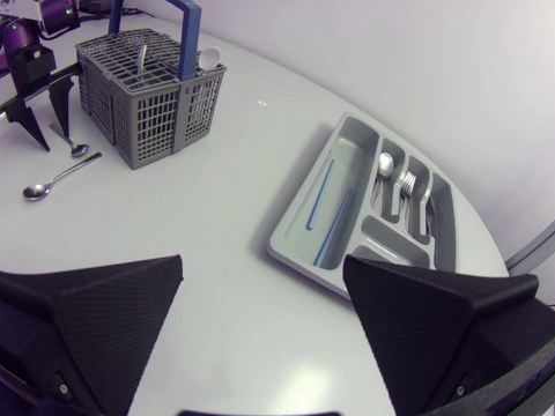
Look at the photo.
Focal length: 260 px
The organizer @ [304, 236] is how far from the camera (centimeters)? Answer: 33.5
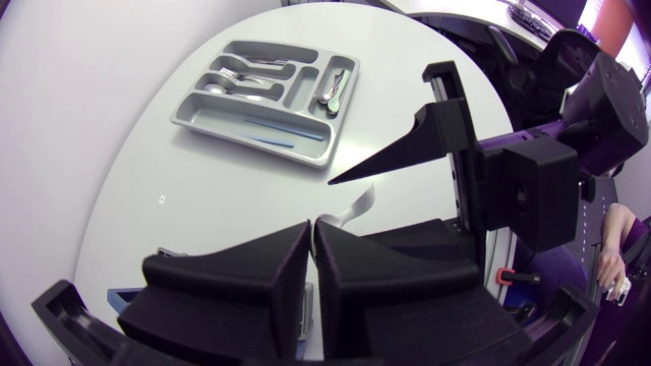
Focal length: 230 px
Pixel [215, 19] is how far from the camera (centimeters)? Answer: 66.9
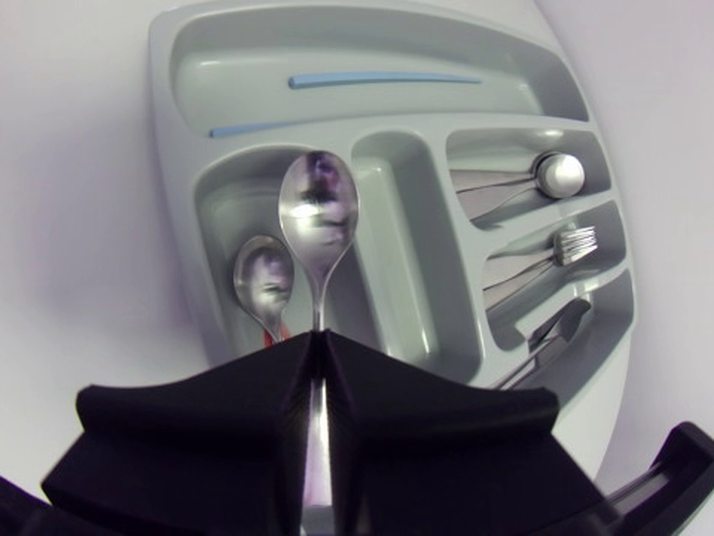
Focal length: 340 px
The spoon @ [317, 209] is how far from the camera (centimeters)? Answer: 10.5
